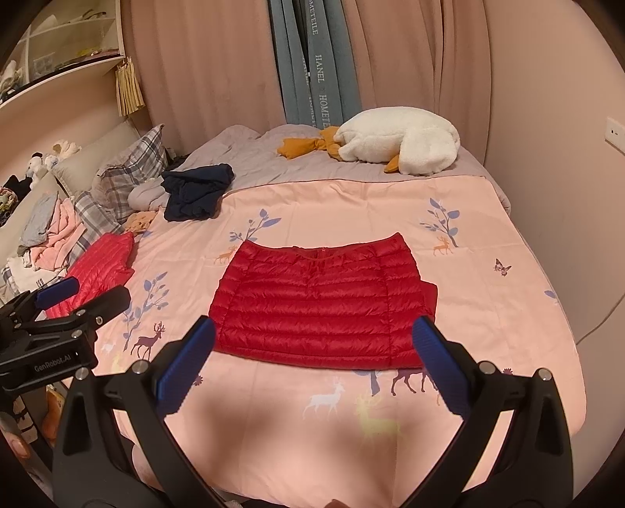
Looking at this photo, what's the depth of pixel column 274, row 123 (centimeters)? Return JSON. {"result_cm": 134.7}
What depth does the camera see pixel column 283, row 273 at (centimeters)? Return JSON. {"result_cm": 47.9}
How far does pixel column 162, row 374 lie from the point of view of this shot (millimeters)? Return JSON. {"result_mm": 64}
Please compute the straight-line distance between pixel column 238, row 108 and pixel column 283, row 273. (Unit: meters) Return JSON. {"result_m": 1.308}
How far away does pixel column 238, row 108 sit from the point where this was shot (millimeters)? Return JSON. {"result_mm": 1291}
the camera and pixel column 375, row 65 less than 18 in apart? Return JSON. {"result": false}
